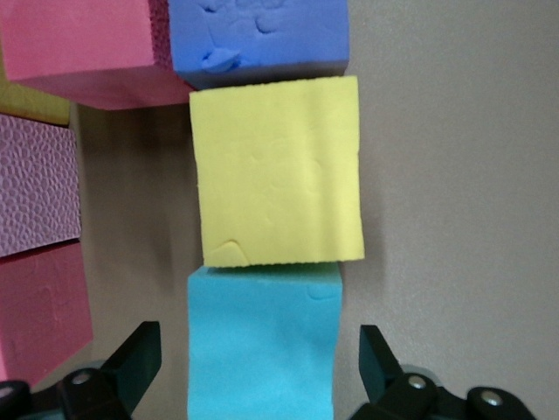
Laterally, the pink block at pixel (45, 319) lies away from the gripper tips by 10.3 cm left.
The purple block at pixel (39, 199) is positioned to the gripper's left.
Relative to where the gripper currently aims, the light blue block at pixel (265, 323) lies 0.4 cm right and 2.6 cm up.
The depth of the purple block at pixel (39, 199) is 15.9 cm.
